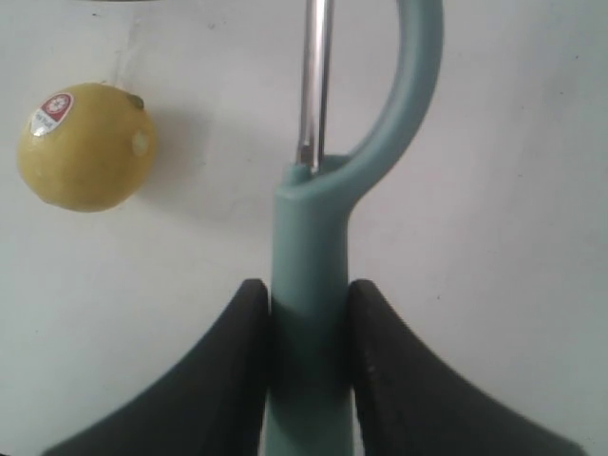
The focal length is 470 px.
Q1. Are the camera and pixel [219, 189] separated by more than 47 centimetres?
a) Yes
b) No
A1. b

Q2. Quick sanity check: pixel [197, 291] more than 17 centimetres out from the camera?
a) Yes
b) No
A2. a

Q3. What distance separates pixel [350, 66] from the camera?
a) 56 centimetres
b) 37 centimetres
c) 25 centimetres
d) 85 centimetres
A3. c

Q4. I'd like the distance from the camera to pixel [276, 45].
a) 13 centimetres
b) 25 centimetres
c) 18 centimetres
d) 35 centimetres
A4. b

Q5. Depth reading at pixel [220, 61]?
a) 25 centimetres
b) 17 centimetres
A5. a

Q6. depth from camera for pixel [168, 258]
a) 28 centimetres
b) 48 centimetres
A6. a

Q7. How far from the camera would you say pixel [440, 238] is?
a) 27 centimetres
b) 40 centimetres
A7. a

